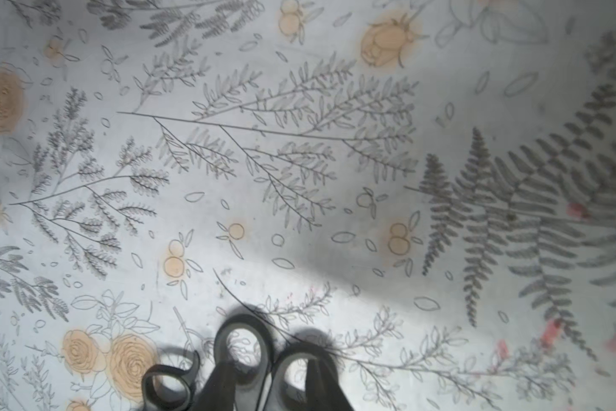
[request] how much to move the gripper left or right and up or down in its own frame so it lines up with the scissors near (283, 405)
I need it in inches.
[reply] You'd move 0.3 inches right and 2.4 inches down.
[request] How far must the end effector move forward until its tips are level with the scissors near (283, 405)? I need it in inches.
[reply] Still 1.1 inches.
